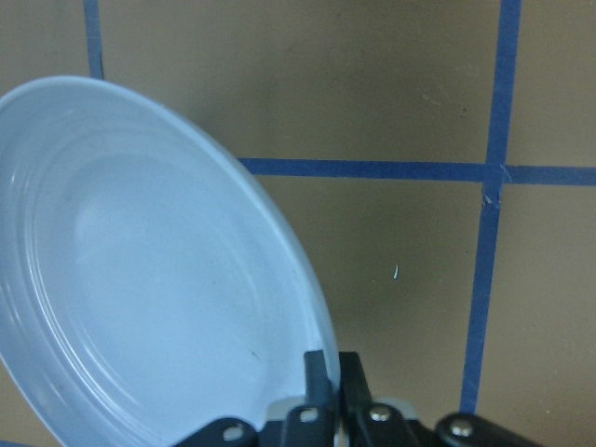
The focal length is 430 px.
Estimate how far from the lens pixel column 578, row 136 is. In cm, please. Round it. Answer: 22
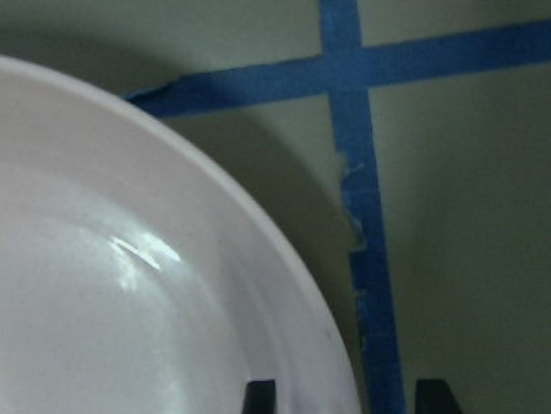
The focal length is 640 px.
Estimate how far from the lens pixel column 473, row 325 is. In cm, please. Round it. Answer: 17
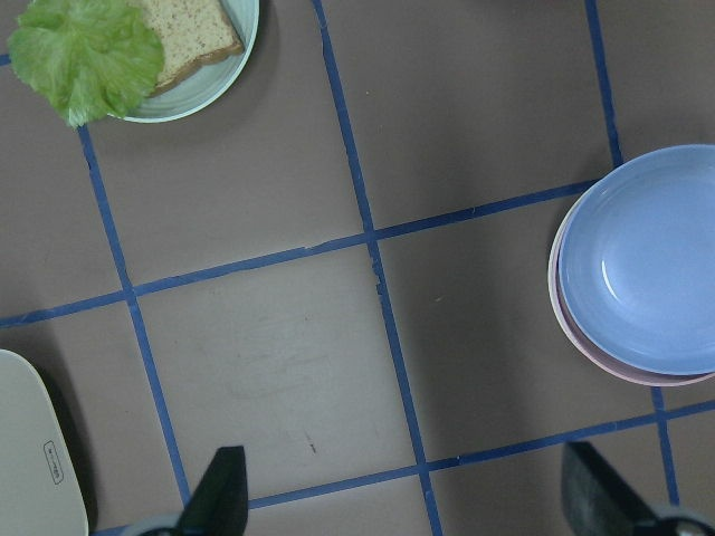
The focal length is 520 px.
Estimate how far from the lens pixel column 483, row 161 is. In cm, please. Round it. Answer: 49
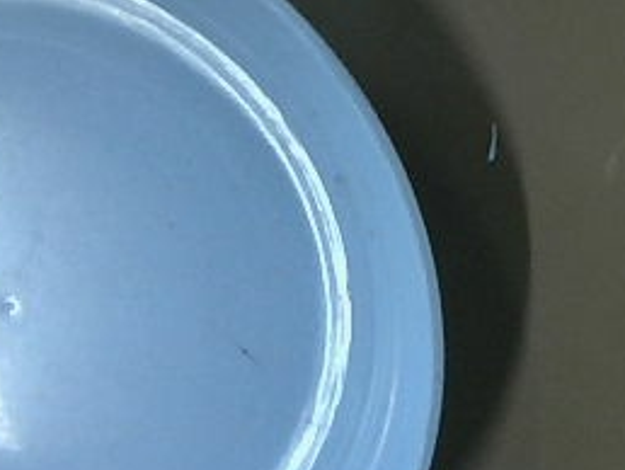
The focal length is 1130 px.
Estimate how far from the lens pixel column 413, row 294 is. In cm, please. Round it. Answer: 23
